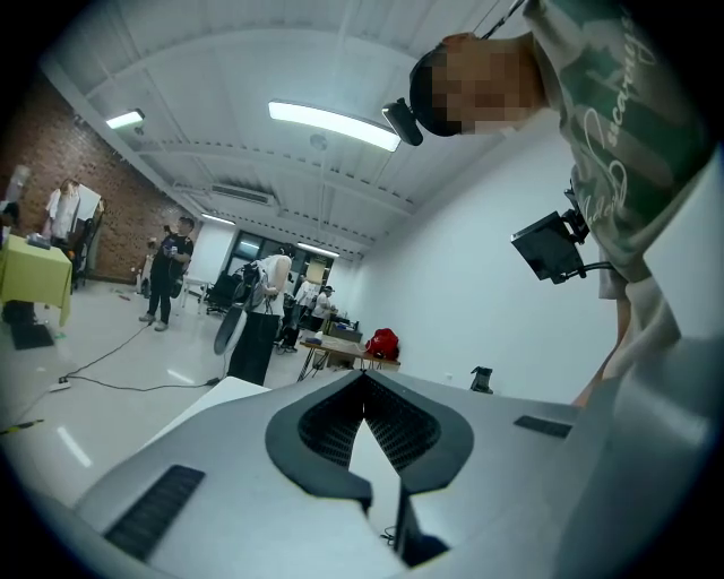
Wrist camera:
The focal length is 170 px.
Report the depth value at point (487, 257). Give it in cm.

Roughly 102.3cm

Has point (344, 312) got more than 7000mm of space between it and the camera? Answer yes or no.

No

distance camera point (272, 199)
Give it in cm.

Roughly 296.4cm

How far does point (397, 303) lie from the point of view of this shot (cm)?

Roughly 216.6cm

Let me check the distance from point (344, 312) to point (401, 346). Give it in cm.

Roughly 291.7cm

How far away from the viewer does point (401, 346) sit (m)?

Roughly 1.756m

